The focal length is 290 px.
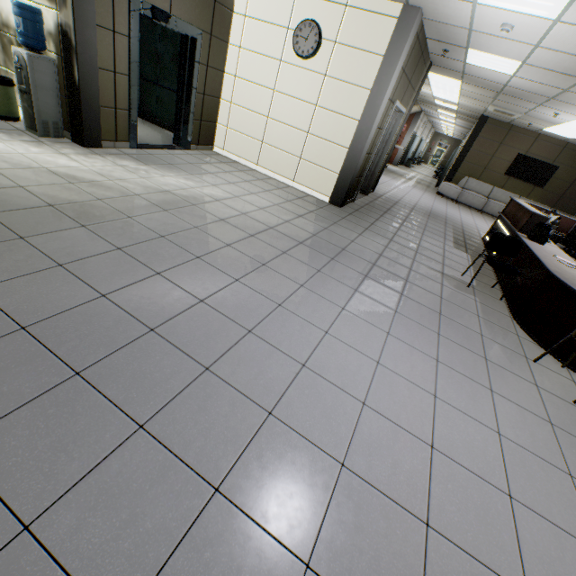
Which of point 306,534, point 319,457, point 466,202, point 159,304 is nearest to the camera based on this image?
point 306,534

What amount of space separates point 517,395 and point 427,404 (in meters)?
1.13

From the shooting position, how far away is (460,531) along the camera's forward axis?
1535mm

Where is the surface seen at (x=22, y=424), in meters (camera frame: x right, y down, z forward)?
(-1.24, 0.64, 1.35)

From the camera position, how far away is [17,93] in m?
4.88

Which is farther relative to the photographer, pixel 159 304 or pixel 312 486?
pixel 159 304

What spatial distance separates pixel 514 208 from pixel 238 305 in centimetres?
737

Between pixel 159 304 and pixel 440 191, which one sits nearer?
pixel 159 304

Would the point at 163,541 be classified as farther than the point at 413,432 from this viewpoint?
No

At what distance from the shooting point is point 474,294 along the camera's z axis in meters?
4.40

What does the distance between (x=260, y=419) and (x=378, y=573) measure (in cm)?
86

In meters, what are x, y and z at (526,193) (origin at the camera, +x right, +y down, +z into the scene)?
(9.86, -3.93, 11.93)

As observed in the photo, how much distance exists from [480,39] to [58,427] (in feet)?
24.1

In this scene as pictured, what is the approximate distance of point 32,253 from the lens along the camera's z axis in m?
2.29

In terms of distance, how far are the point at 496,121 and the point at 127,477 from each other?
51.2 ft

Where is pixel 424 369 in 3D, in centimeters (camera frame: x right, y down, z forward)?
(121, 72, 256)

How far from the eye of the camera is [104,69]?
14.2ft

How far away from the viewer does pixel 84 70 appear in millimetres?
4098

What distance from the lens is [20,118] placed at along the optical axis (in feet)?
15.4

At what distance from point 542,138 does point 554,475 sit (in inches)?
551

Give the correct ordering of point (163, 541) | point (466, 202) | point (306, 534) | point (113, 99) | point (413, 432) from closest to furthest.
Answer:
point (163, 541) < point (306, 534) < point (413, 432) < point (113, 99) < point (466, 202)

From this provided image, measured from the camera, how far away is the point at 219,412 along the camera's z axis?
168 cm

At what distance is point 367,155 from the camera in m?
6.16
